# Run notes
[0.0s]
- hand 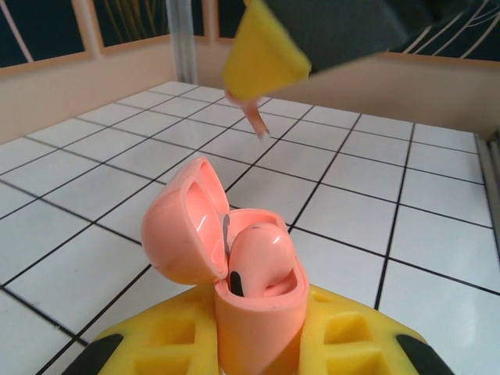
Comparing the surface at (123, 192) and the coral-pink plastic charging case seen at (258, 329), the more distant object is the surface at (123, 192).
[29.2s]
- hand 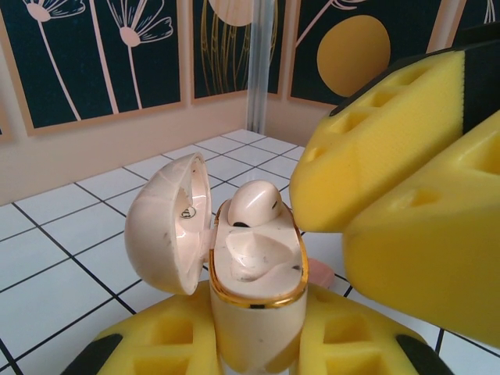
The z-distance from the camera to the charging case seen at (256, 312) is 0.059 meters.
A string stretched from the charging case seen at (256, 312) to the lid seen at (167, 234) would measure 0.022 meters.
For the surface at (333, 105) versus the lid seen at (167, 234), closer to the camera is the lid seen at (167, 234).
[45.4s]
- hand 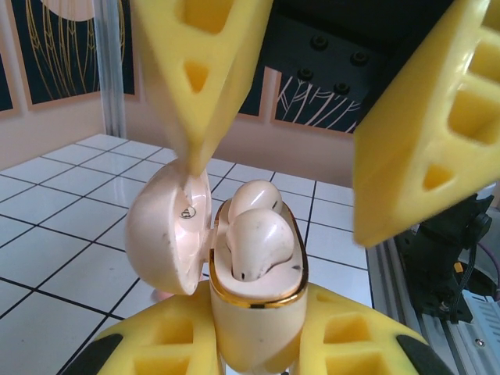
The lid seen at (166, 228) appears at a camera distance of 0.058 meters.
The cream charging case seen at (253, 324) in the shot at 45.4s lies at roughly 0.060 meters from the camera.
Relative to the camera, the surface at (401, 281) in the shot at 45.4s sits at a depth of 0.449 meters.
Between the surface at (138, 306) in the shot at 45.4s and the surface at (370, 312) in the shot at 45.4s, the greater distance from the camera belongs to the surface at (138, 306) in the shot at 45.4s.
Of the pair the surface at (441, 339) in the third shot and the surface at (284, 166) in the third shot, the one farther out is the surface at (284, 166) in the third shot.
